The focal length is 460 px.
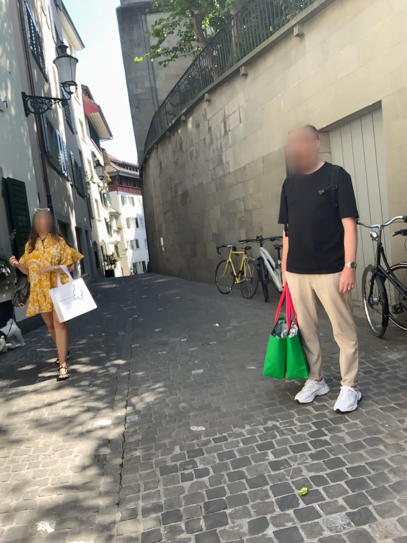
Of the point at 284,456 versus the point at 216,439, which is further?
the point at 216,439

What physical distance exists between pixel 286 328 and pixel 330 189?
102 centimetres

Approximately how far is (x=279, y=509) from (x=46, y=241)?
3581 mm

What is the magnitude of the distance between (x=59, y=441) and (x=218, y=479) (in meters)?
1.26

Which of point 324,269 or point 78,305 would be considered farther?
point 78,305

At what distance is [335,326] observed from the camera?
9.82 ft

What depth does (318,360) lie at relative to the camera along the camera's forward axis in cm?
324

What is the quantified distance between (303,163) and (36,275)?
2983 mm

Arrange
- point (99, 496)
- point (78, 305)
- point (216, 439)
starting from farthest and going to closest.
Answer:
point (78, 305), point (216, 439), point (99, 496)

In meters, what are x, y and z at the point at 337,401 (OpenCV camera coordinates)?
(0.87, 0.86, 3.01)

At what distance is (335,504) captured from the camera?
2.02 m

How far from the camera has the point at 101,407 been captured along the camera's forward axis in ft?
11.9

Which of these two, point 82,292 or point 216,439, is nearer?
point 216,439

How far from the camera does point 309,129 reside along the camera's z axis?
302 centimetres

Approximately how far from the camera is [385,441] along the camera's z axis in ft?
8.16

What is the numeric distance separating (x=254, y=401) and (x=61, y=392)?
5.86ft

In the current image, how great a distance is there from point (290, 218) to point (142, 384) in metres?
2.08

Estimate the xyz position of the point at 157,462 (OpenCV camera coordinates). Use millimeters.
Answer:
(-274, 1113, 2639)

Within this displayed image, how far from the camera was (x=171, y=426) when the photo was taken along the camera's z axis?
3.09 meters

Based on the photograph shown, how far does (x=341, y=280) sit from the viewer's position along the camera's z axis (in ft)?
9.64

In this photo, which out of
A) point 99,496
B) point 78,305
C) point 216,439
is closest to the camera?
point 99,496

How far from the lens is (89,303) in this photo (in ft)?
16.1

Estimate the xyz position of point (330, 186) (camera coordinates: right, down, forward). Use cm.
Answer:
(80, -53, 288)
